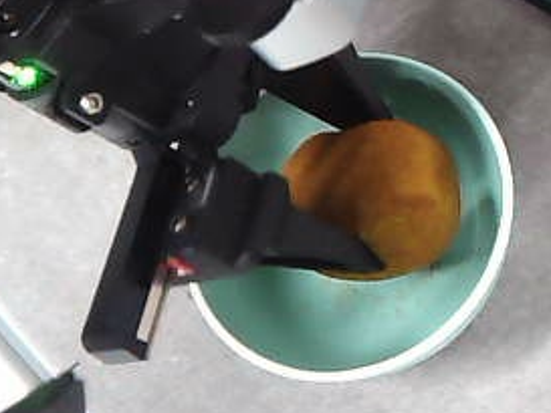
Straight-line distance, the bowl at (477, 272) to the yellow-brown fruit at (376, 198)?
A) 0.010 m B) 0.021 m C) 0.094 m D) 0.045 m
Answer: D
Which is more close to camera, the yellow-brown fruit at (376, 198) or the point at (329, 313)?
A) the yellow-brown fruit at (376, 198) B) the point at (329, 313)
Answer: A
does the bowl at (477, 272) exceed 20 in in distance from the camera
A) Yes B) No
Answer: B
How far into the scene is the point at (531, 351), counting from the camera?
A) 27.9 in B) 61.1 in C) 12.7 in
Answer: C
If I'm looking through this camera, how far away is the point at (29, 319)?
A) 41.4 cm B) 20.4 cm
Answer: A
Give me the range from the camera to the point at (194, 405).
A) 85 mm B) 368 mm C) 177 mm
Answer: B
